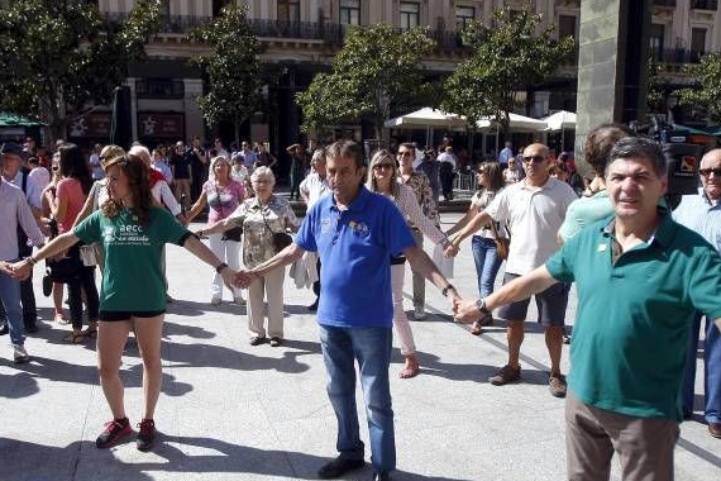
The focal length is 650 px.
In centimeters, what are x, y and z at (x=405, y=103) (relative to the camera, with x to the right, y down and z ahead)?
(209, -653, 3161)

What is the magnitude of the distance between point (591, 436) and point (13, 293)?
4.83 metres

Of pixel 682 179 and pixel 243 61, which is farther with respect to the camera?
pixel 243 61

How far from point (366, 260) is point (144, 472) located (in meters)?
1.79

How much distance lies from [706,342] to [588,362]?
2230 mm

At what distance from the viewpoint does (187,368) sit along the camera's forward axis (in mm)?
5423

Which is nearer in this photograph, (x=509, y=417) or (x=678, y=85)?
(x=509, y=417)

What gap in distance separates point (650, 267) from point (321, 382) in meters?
3.22

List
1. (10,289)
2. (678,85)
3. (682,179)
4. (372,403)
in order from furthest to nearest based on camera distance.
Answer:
(678,85) → (10,289) → (682,179) → (372,403)

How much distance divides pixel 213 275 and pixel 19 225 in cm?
327

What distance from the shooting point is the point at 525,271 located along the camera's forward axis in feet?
15.9

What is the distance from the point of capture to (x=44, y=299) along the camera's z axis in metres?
7.84

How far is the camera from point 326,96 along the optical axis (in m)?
23.1

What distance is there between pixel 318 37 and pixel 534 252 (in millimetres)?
27239

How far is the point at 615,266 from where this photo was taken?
245cm

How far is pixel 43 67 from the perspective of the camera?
18165mm

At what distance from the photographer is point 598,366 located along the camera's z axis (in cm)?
247

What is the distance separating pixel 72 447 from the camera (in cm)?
395

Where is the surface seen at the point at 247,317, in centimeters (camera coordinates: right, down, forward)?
(-118, 80, 671)

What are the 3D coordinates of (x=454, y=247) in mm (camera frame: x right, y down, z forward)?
(690, 53, 4900)

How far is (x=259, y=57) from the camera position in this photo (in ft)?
96.5

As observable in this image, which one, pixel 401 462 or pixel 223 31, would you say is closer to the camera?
pixel 401 462

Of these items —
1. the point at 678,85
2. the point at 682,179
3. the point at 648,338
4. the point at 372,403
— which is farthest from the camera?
the point at 678,85
